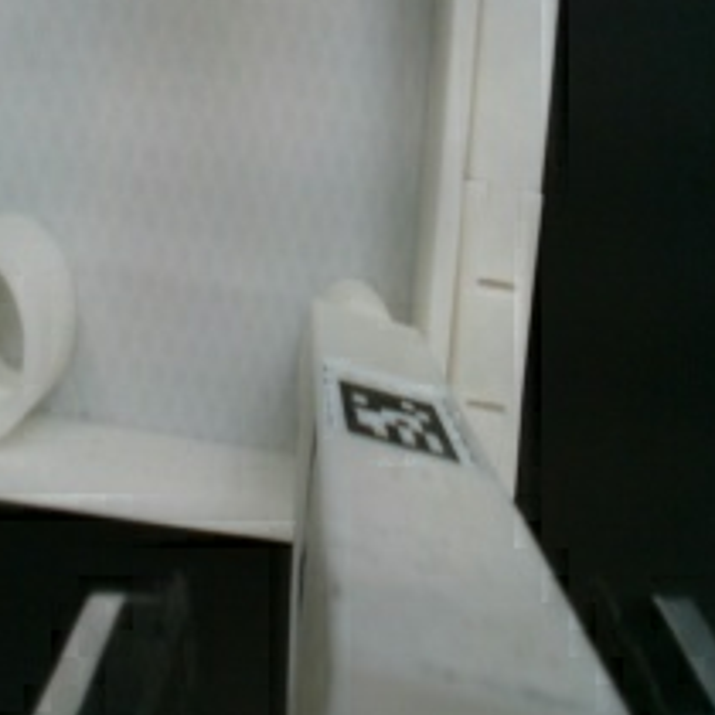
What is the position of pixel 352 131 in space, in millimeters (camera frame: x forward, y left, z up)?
(168, 2, 40)

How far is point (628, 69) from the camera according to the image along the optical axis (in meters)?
0.176

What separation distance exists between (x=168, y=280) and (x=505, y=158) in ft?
0.341

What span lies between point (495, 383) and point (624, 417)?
0.064 metres

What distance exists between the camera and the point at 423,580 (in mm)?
64

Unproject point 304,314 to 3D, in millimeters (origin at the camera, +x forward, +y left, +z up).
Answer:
(175, 17, 8)

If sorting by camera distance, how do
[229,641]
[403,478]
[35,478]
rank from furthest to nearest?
[229,641] → [35,478] → [403,478]

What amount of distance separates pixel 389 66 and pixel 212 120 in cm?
5.5

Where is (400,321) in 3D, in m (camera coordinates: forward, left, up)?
(0.178, -0.014, 0.007)

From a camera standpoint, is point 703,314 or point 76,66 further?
point 703,314

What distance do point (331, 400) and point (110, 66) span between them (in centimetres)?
10.4

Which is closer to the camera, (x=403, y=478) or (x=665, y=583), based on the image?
(x=403, y=478)

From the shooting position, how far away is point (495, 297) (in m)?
0.155

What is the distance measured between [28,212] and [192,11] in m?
0.060

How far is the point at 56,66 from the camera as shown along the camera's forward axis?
6.20 inches

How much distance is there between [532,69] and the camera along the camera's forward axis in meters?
0.147

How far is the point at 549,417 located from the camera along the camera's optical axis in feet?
0.621

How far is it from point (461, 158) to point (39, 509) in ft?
0.482

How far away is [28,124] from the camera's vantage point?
159 mm

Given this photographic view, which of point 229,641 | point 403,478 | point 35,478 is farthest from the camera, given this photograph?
point 229,641

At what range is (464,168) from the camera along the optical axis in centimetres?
14.9

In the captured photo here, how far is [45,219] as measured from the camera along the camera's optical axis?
0.534ft

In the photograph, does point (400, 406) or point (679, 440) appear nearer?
point (400, 406)
